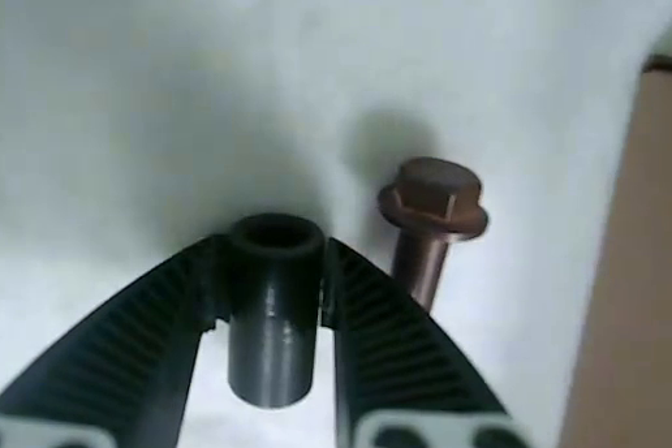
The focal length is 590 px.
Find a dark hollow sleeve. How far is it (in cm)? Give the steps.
Location: (275, 332)
Edge pixels: (275, 408), (278, 214)
Size in the image = √((278 - 275)² + (408 - 214)²) = 194 px
Actual size ≈ 4.6 cm
Distance = focal length × actual size / size in the image = 590 × 4.6 / 194 = 14.0 cm
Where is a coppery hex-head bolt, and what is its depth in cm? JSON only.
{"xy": [434, 220], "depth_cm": 12.0}
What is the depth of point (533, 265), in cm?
15.1
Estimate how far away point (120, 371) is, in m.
0.09
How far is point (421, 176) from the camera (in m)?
0.12
